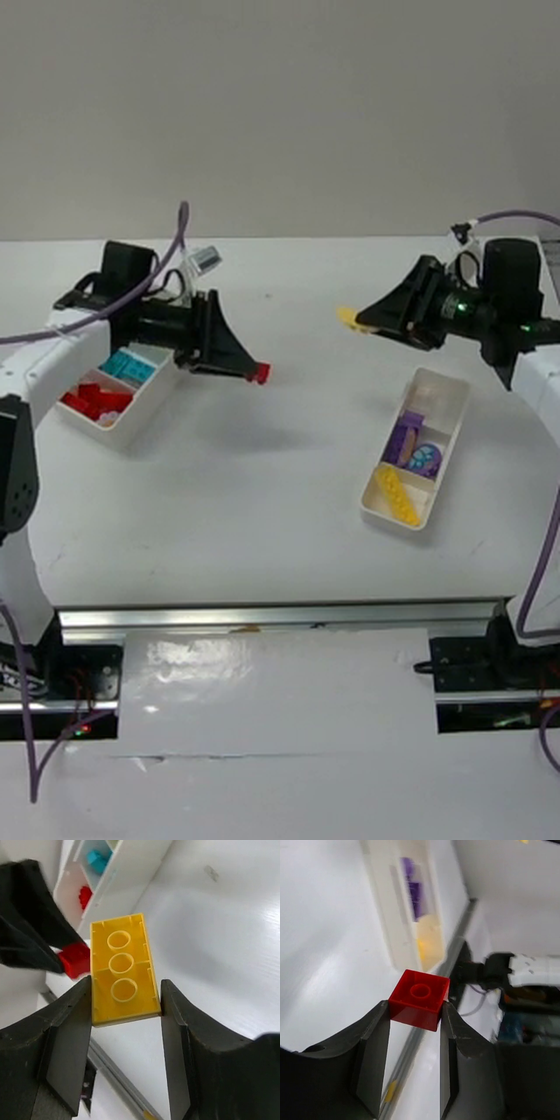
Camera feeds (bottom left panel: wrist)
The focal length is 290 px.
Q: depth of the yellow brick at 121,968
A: About 5.6 in.
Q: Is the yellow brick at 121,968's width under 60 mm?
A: yes
